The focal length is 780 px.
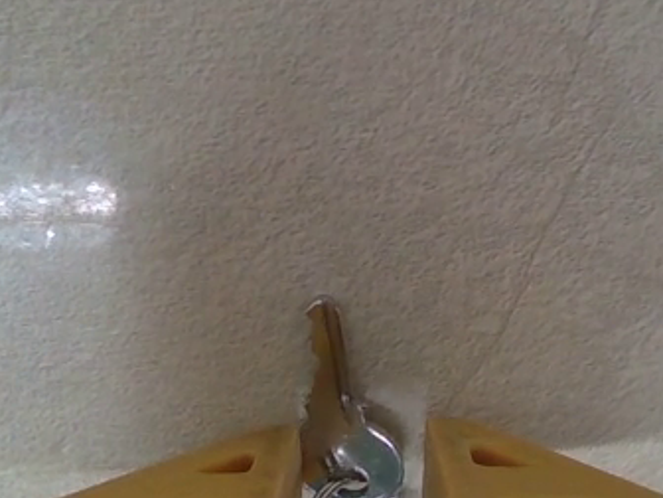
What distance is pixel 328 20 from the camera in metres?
0.070

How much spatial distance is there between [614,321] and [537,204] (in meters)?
0.019

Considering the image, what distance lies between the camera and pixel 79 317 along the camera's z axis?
8.8cm

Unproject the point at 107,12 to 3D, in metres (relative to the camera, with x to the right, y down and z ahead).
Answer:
(-0.020, -0.021, 0.069)

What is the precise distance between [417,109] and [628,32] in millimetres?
21

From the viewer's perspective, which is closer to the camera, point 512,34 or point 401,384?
point 512,34

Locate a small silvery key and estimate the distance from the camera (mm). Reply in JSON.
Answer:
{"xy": [328, 382], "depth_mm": 92}

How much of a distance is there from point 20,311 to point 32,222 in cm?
1.2

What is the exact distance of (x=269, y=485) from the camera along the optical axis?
7.8 centimetres

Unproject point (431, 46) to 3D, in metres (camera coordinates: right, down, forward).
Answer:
(0.009, -0.019, 0.071)

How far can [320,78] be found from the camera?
0.073m

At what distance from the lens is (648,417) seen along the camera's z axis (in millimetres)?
97

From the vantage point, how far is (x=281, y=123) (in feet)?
0.247

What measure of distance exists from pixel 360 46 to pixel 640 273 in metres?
0.041

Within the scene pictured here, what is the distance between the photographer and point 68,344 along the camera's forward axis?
0.090 m

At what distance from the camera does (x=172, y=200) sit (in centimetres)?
8.0

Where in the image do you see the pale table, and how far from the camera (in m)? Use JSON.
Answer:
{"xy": [364, 4], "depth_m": 0.069}

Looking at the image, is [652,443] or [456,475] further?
[652,443]
